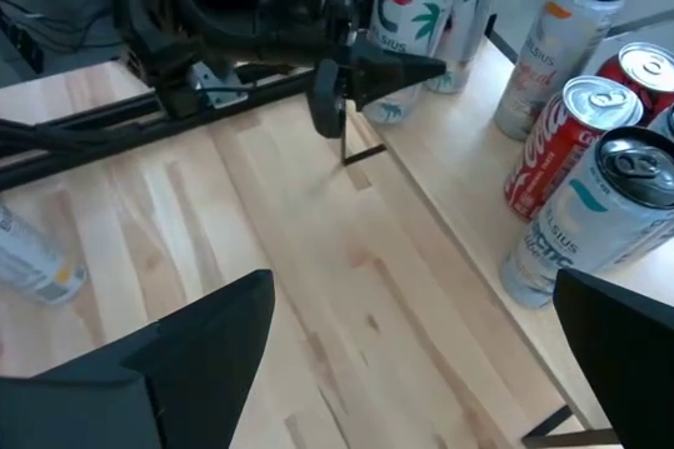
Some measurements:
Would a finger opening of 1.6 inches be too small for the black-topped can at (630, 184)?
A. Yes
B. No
A

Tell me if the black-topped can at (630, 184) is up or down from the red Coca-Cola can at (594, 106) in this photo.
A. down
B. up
A

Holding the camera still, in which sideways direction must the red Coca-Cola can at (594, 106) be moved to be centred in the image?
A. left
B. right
A

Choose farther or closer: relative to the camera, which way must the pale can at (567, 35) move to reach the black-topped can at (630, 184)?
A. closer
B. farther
A

